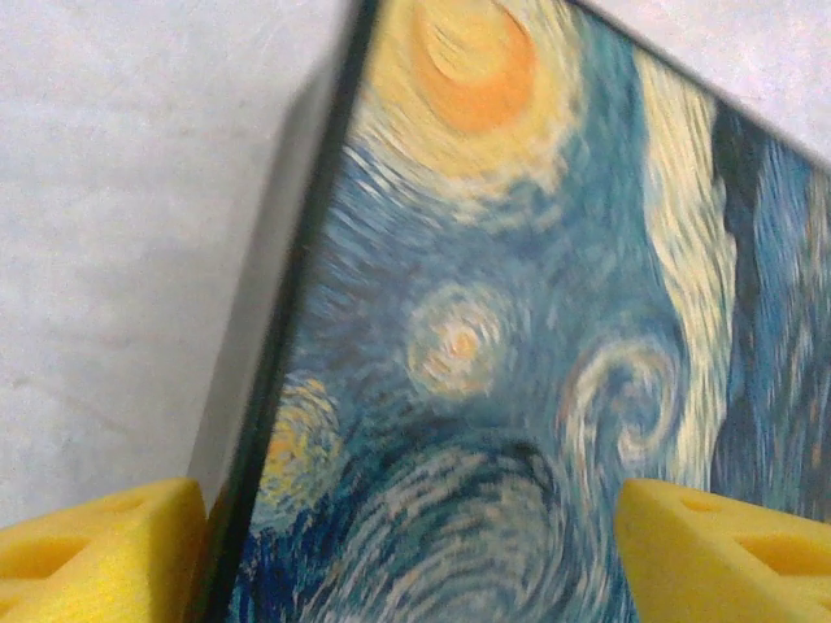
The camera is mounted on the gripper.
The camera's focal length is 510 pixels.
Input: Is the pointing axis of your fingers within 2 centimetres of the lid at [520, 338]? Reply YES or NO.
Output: NO
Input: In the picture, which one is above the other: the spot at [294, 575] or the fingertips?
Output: the fingertips
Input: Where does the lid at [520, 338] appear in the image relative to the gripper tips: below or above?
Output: above
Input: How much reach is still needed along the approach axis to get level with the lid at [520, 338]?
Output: about 17 millimetres
